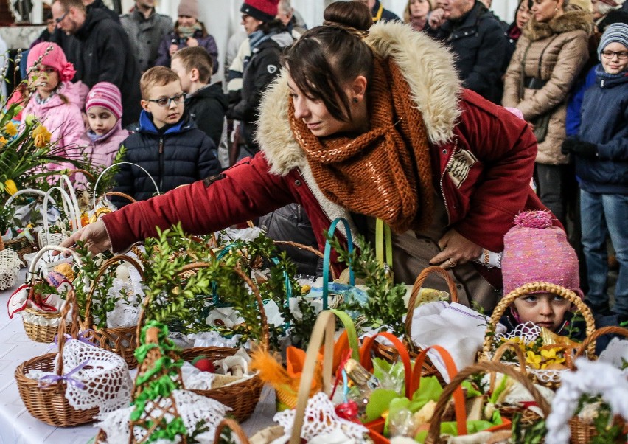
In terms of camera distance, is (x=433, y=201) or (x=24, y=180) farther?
(x=24, y=180)

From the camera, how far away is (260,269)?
2.43 m

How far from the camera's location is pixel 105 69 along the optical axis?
5027mm

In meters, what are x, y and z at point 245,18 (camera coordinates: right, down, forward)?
(-0.45, -1.33, 4.68)

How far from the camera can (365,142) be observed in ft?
6.17

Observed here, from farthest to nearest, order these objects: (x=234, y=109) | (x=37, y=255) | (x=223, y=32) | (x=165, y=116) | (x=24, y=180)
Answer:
1. (x=223, y=32)
2. (x=234, y=109)
3. (x=165, y=116)
4. (x=24, y=180)
5. (x=37, y=255)

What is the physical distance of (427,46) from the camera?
1.93 m

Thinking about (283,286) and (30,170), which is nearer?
(283,286)

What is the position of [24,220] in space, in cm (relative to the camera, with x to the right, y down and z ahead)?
(-115, -1, 283)

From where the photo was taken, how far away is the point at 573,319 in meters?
1.56

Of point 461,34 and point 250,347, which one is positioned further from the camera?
point 461,34

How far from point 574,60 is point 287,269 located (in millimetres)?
2710

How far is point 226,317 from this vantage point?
1905 millimetres

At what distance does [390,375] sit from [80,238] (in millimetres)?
976

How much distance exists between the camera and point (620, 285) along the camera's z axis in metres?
3.63

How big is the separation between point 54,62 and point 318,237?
8.29 feet

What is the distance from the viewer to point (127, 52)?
5105 millimetres

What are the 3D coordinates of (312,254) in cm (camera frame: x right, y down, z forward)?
(0, 12, 264)

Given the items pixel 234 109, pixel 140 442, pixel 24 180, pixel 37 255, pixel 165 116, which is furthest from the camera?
pixel 234 109

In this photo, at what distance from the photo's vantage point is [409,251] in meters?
2.11

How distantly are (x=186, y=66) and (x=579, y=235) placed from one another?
2625 millimetres

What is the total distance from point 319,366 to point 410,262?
85cm

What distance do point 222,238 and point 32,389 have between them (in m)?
1.17
